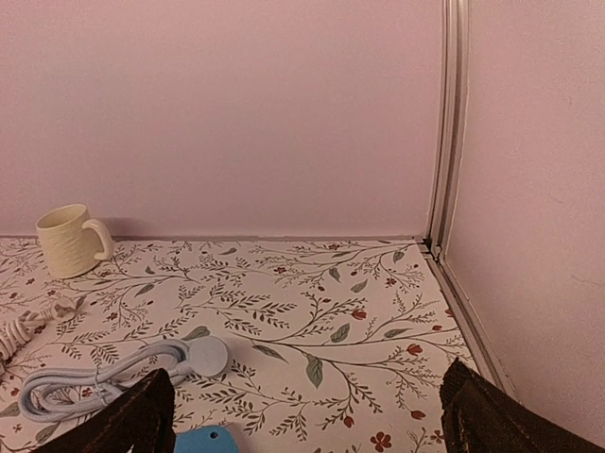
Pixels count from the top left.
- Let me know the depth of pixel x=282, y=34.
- Approximately 39.2 centimeters.
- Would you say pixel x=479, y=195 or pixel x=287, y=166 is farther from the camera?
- Farther: pixel x=287, y=166
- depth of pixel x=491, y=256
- About 34.9 centimeters.
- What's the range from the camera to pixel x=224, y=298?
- About 36.5 centimeters.
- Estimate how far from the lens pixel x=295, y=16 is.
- Maybe 38.0 centimeters.
